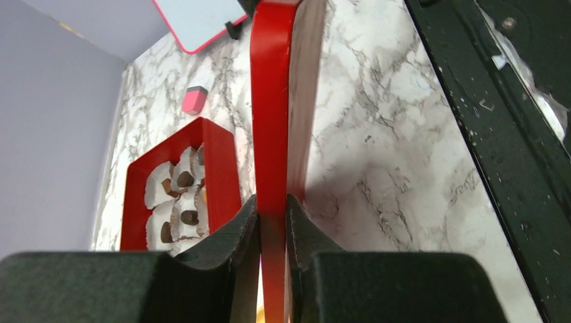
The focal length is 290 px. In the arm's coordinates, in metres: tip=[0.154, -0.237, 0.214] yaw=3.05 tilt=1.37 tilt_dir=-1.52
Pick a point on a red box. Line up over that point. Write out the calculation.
Red box: pixel (217, 174)
Going straight down, the gripper lands at: (390, 253)
Error right in the picture ≈ -0.207 m
Error up in the picture ≈ 0.119 m
Picture right, in the arm's axes = (cos(yaw), sin(yaw)) = (cos(3.05), sin(3.05)) = (-0.996, 0.091)
Picture up, in the arm's axes = (-sin(yaw), cos(yaw)) = (-0.091, -0.996)
Move = error right × picture right + error up × picture up = -0.207 × (-0.996, 0.091) + 0.119 × (-0.091, -0.996) = (0.195, -0.137) m
Target = tip + move = (0.154, -0.237) + (0.195, -0.137) = (0.349, -0.374) m
Length of the move = √(0.195² + (-0.137)²) = 0.238 m
Lined up before moving (within 0.02 m)? 0.238 ≥ 0.02, so no
